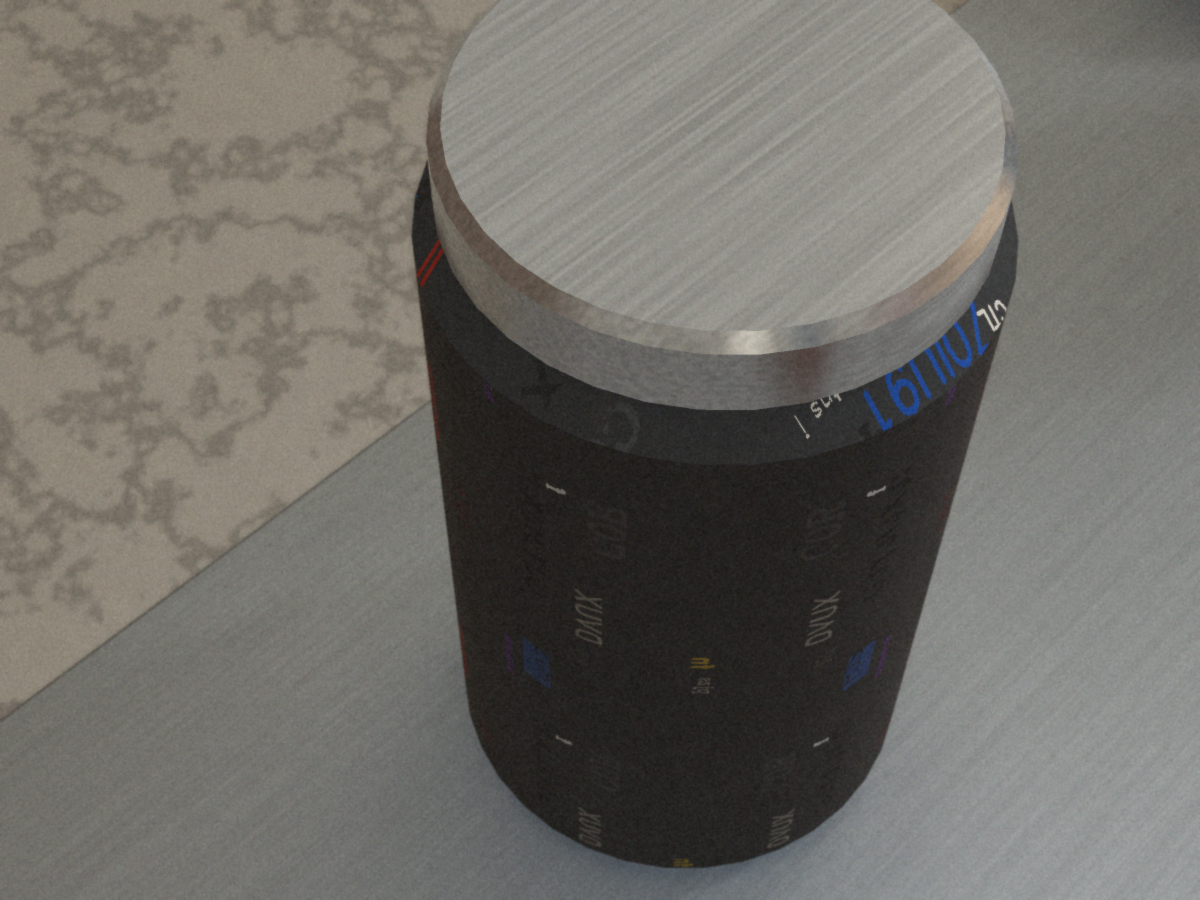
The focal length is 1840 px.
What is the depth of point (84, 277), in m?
1.60
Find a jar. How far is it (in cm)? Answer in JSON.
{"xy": [704, 392], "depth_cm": 22.4}
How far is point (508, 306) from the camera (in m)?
0.23
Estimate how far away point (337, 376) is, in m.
1.54
